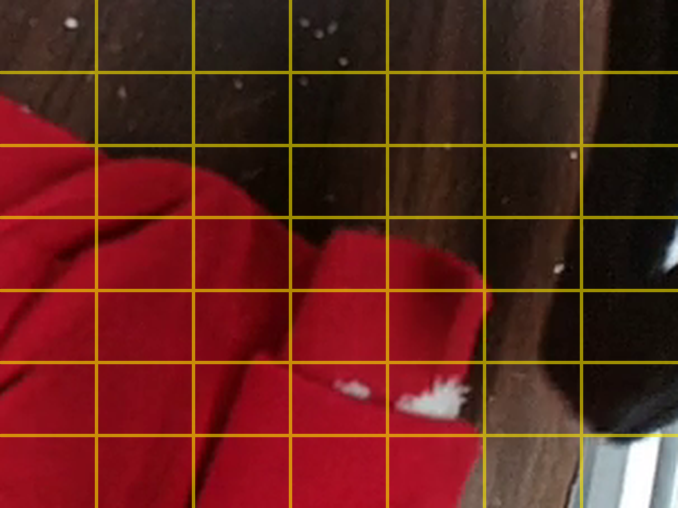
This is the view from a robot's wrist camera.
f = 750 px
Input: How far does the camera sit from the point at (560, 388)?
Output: Looks like 7.6 centimeters.
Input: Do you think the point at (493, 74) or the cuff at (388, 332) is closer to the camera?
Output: The cuff at (388, 332) is in front.
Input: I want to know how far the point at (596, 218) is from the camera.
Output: The depth is 7.7 centimeters.
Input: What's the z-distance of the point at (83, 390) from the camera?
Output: Looks like 9.0 centimeters.
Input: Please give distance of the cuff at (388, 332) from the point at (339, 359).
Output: Somewhere around 0.7 centimeters.
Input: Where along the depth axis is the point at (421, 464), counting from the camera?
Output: The point at (421, 464) sits about 8.7 centimeters away.
